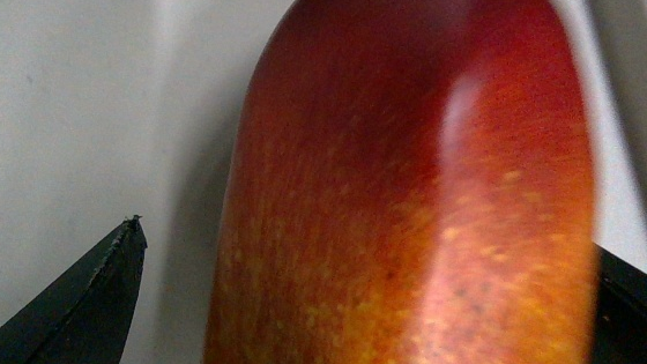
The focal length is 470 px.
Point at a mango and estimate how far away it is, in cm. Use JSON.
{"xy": [406, 184], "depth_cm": 5.8}
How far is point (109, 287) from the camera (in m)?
0.084
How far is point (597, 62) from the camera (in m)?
0.115
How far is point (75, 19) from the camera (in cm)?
12.1
